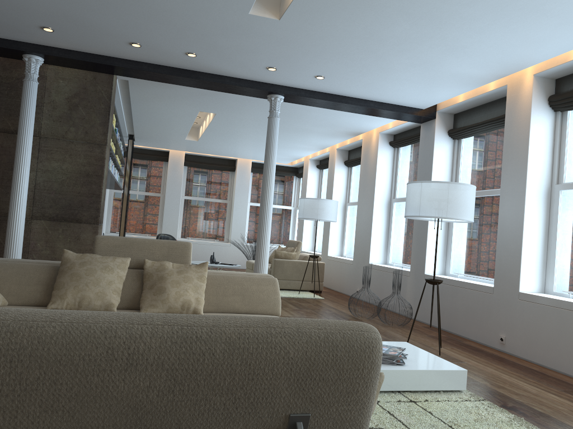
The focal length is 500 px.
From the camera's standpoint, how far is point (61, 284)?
3670mm

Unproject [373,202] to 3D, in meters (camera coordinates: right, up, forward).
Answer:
(1.54, 0.21, 8.75)

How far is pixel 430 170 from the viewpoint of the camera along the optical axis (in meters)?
7.09

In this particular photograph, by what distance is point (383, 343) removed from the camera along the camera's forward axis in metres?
4.38

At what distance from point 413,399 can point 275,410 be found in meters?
2.93

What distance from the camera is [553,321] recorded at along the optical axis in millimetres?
4766

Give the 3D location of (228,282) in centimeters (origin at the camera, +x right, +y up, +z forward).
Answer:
(-49, -57, 419)

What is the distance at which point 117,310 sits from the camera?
3802 mm

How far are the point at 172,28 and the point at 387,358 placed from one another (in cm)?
365

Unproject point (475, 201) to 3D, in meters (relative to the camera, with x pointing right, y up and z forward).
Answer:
(2.51, 0.17, 6.57)

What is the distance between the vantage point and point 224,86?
6.37 m

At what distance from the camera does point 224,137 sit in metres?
10.5

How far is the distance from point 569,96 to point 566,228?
1.36 metres

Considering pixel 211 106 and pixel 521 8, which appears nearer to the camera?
pixel 521 8

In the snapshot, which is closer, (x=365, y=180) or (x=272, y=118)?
(x=272, y=118)

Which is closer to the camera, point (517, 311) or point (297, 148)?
point (517, 311)

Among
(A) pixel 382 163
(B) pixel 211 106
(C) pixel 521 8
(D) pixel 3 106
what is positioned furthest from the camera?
(A) pixel 382 163

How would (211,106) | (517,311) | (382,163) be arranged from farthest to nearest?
1. (382,163)
2. (211,106)
3. (517,311)

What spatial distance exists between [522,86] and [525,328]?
2609 millimetres

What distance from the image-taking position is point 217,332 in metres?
0.77

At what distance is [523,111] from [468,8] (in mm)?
1917

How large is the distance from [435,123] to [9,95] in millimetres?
5564

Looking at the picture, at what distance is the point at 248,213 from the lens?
1397 centimetres
